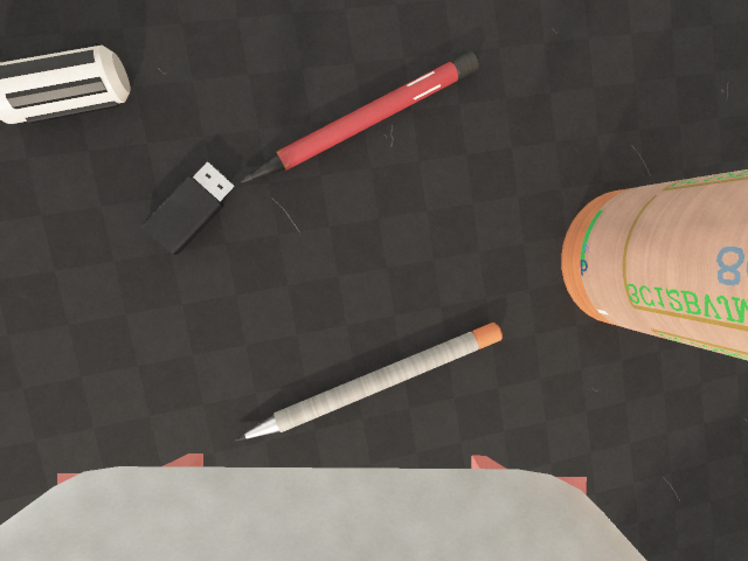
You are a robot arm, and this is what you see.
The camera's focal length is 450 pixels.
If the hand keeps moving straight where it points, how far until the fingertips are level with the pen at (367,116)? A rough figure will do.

0.05 m

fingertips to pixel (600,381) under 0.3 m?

Yes

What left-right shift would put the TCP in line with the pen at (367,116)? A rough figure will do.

0.01 m right

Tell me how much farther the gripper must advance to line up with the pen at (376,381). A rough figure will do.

0.06 m

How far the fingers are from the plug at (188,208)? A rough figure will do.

0.11 m

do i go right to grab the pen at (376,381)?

Yes

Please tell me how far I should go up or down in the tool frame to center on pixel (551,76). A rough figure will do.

0.15 m up

